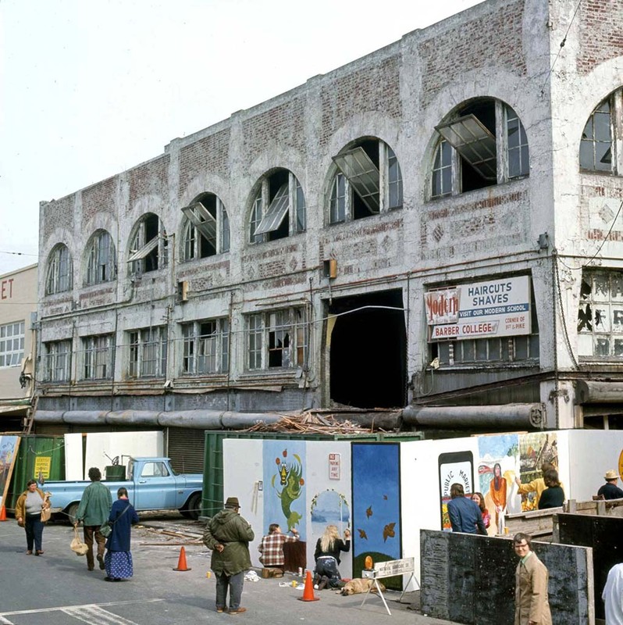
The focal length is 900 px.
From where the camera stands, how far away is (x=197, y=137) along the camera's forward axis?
101 ft

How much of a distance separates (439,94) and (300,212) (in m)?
6.18

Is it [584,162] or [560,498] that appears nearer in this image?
[560,498]

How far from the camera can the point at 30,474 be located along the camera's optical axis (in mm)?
25734

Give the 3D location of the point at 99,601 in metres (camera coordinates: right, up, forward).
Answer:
(-3.17, -4.32, 13.44)

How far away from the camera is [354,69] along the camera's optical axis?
79.9 ft

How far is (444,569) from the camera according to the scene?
12680 millimetres

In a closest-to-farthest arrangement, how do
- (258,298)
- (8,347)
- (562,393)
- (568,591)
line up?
(568,591) → (562,393) → (258,298) → (8,347)

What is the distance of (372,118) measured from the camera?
23.7 meters

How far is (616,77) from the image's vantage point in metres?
20.0

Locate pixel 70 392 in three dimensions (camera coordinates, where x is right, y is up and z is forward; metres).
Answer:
(-10.11, -3.36, 37.75)

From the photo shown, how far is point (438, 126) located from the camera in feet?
70.7

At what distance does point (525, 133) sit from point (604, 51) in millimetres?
2510

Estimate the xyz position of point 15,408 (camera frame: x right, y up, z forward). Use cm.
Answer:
(-1240, -400, 3766)

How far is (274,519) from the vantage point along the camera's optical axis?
16.8 metres

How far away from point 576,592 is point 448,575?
6.93 feet

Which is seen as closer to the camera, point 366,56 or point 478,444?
point 478,444

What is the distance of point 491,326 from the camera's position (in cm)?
2025

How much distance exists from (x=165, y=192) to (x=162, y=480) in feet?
39.5

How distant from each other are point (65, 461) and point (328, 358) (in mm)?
7998

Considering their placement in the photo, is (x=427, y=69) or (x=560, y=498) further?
(x=427, y=69)

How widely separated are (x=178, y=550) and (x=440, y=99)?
12.1m

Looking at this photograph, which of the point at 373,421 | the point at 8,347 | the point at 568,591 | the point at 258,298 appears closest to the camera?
the point at 568,591
